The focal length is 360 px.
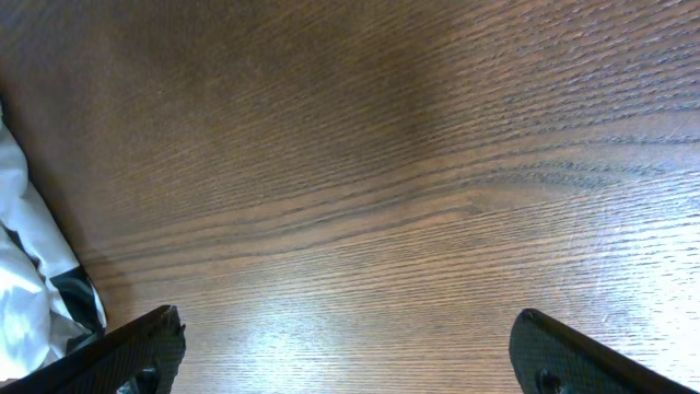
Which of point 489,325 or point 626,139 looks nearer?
point 626,139

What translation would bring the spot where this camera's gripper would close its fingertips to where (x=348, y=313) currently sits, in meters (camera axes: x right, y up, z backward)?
(0.001, -0.028, -0.095)

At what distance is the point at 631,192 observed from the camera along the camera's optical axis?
125 mm

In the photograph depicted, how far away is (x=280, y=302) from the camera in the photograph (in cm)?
20.5

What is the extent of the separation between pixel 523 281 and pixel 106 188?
250mm

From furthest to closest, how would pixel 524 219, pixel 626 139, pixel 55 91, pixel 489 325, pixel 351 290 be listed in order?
1. pixel 55 91
2. pixel 351 290
3. pixel 489 325
4. pixel 524 219
5. pixel 626 139

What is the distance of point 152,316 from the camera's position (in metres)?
0.084

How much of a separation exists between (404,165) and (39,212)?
0.269m

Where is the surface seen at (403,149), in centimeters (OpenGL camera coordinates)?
(2.4, 2.0, -15.1)

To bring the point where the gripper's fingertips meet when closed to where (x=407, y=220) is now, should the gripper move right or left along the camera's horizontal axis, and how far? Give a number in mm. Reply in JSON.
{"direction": "right", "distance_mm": 27}

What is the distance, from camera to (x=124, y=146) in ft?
0.697

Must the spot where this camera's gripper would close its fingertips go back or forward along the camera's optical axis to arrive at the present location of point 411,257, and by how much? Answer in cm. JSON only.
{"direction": "forward", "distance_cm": 7.0}

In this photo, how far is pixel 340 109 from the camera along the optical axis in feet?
0.510

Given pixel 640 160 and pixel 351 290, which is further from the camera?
pixel 351 290

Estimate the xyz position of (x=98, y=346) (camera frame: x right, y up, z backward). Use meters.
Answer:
(-0.049, -0.029, -0.069)

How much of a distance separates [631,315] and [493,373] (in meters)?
0.064

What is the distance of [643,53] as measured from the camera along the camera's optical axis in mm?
112

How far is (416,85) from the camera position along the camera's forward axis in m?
0.141

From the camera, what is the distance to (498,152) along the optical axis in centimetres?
13.7

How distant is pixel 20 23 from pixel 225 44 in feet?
0.494

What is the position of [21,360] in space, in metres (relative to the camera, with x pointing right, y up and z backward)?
(-0.233, -0.118, -0.253)

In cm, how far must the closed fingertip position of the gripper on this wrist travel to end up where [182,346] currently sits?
4.5

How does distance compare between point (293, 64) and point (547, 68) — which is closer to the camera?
point (547, 68)

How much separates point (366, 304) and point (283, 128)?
3.86 inches

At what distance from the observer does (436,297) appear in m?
0.167

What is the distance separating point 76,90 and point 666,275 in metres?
0.308

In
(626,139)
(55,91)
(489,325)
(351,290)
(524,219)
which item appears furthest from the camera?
(55,91)
